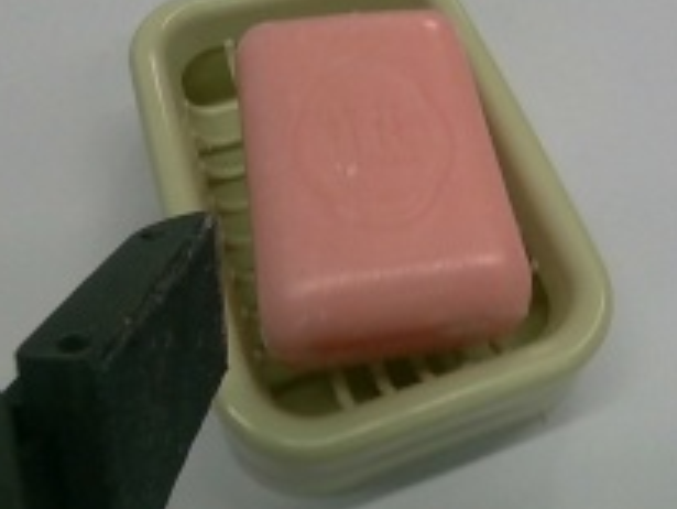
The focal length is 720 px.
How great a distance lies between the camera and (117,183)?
19.2cm

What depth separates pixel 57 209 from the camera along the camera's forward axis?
189 millimetres

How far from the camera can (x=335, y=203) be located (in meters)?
0.14

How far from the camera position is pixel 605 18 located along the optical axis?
0.709 ft

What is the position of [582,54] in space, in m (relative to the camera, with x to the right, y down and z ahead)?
(0.075, -0.061, 0.210)

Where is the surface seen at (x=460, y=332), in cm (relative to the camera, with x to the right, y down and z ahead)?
(2.3, 1.5, 13.6)

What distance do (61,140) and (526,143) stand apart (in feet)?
0.41

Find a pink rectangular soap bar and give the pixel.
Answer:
(381, 173)

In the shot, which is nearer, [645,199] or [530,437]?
[530,437]

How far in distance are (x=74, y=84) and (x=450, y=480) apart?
14.8cm

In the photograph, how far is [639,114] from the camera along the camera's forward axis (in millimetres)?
200

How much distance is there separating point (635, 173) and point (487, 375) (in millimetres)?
88

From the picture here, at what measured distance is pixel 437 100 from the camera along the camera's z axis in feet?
0.48

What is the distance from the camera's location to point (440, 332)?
0.14 metres

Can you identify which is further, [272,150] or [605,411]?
[605,411]

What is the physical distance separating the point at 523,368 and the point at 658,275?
0.06 m

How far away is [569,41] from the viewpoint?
0.21 meters
